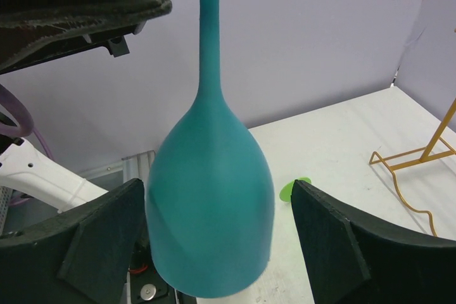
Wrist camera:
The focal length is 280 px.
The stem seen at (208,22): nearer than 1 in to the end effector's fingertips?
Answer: No.
